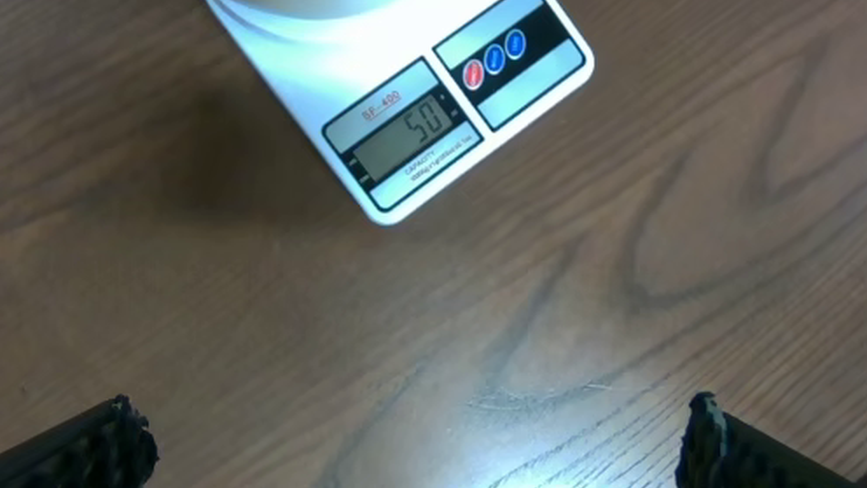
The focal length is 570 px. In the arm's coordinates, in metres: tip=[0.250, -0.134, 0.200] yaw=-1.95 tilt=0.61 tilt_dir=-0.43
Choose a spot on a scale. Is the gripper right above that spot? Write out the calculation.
Scale: at (409, 83)
Where the gripper would land: (402, 363)
Gap right in the image ≈ 0.001 m
Gap up in the image ≈ 0.145 m
Image right, in the arm's axes = (cos(yaw), sin(yaw)) = (cos(-1.95), sin(-1.95)) = (-0.370, -0.929)
Image up, in the arm's axes = (-sin(yaw), cos(yaw)) = (0.929, -0.370)
Move = gap right · image right + gap up · image up = 0.001 · (-0.370, -0.929) + 0.145 · (0.929, -0.370) = (0.134, -0.055) m
Goal = tip + move = (0.250, -0.134) + (0.134, -0.055) = (0.384, -0.189) m
Length of the move = √(0.134² + (-0.055)²) = 0.145 m
Lined up (within 0.02 m)? 0.145 ≥ 0.02, so no
